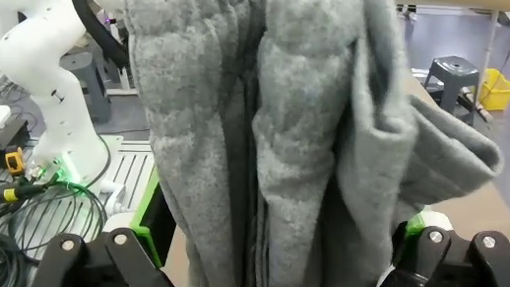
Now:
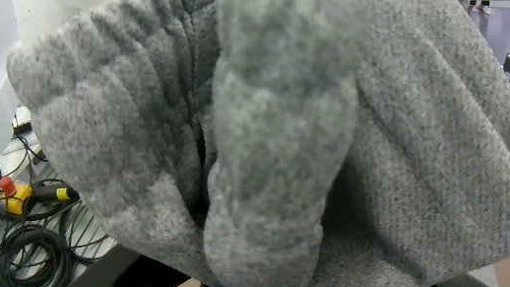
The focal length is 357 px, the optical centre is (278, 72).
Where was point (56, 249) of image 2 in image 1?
[8, 251]
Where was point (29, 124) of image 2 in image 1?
out of view
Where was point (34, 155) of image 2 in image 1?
out of view
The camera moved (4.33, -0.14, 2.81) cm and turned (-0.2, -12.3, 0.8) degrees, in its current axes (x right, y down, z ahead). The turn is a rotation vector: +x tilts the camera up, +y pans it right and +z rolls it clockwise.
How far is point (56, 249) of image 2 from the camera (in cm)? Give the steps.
In image 1: (8, 251)
Lens distortion: too large to triangulate
Depth: about 56.2 cm
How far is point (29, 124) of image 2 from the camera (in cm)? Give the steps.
In image 1: out of view, so can't triangulate
Depth: about 88.7 cm
